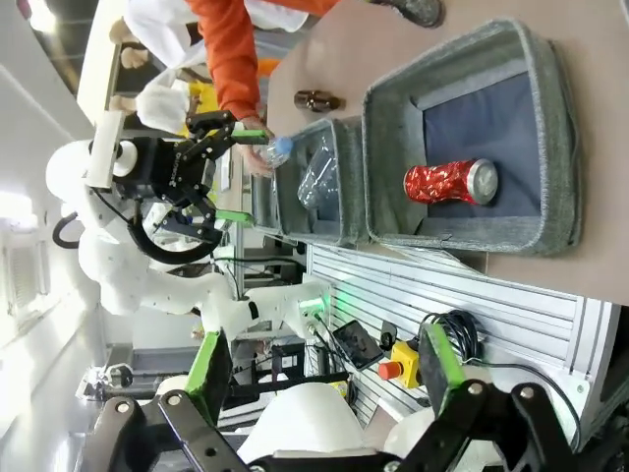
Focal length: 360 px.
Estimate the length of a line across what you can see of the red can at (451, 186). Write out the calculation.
Actual size ≈ 4.6 cm
Endpoints: (451, 162), (451, 200)
Size in the image = 200 - 162 = 38 px
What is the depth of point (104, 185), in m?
0.306
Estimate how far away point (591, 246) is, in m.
0.271
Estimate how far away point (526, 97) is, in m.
0.321
